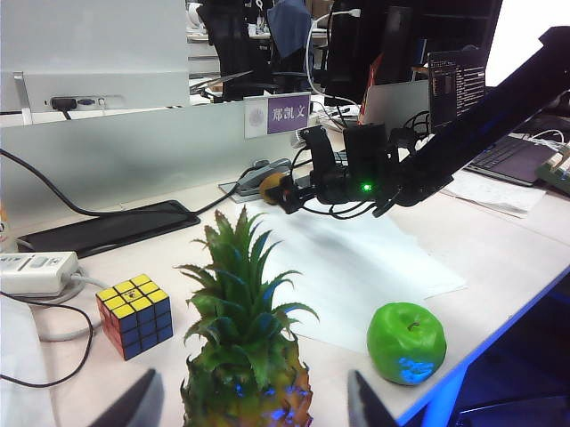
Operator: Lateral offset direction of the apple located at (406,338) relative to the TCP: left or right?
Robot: In the photo, the apple located at (406,338) is found to the right of the gripper.
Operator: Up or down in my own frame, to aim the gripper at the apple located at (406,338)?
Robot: In the tool frame, the vertical direction toward the apple located at (406,338) is down.
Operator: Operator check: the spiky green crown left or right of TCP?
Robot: The lateral correction needed for the spiky green crown is to the left.
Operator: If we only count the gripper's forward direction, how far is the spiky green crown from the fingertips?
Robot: Projected onto the approach axis, the distance from the fingertips to the spiky green crown comes to 0.137 m.
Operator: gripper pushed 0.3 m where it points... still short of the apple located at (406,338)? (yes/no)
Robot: No
